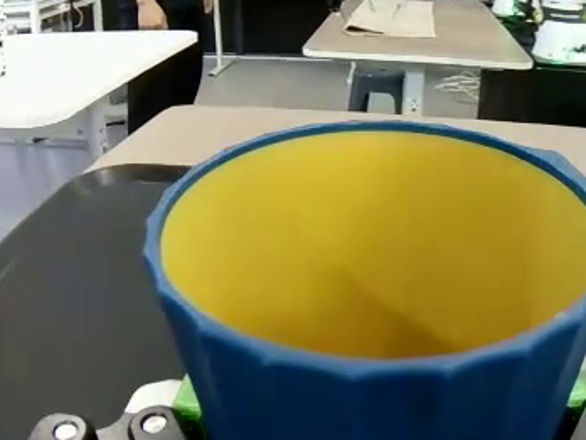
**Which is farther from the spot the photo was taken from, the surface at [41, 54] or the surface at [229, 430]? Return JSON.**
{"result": "surface at [41, 54]"}

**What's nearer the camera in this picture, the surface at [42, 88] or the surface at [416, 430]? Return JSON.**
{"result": "surface at [416, 430]"}

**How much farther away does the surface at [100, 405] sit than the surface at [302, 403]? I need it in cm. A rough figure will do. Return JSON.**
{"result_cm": 23}

